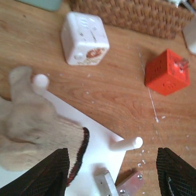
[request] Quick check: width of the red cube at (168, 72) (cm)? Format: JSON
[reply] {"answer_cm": 9.2}
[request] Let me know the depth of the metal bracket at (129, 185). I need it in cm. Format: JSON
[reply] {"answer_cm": 21.9}
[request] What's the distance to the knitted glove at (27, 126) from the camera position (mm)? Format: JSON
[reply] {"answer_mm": 168}
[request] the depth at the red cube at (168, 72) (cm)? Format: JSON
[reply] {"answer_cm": 27.2}
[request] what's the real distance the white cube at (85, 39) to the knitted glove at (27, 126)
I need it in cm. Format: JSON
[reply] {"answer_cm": 13.4}
